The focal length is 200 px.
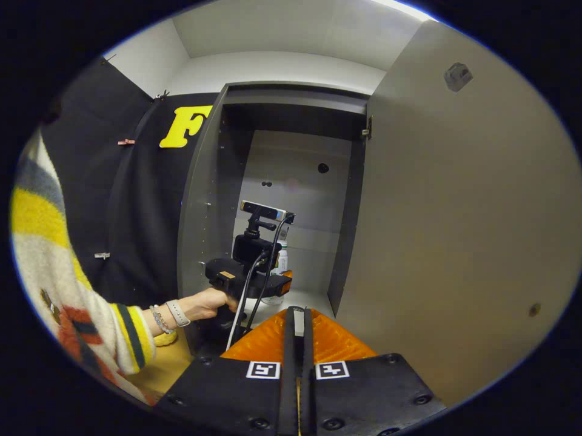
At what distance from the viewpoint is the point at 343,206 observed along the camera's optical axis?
578mm

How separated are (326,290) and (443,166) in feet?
1.753

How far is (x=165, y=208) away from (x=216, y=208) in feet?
1.552

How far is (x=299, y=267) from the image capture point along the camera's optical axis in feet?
1.872

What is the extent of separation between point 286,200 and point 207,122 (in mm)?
346

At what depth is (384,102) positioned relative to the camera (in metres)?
0.254

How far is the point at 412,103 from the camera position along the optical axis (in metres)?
0.166

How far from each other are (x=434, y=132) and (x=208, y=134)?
0.388 metres

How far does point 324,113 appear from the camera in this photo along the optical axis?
0.400 meters

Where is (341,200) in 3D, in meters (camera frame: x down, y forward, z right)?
(-0.063, 0.581, 0.156)

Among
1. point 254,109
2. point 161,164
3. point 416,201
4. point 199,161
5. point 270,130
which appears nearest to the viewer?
point 416,201

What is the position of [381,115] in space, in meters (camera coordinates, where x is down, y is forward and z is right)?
(-0.207, 0.273, 0.156)

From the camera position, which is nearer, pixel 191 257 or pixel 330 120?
pixel 191 257

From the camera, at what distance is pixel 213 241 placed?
0.460m

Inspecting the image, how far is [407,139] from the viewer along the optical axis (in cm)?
19.1

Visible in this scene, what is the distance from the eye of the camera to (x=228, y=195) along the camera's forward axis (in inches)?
20.44

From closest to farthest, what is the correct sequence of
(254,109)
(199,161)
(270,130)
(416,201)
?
1. (416,201)
2. (199,161)
3. (254,109)
4. (270,130)

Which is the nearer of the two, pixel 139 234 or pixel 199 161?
pixel 199 161

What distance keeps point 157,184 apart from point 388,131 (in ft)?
3.000

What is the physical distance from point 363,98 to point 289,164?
32.8cm

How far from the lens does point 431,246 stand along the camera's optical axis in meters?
0.139

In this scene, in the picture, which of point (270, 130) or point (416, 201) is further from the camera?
point (270, 130)

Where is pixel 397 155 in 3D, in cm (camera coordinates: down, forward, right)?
(-9.5, 22.0, 14.1)
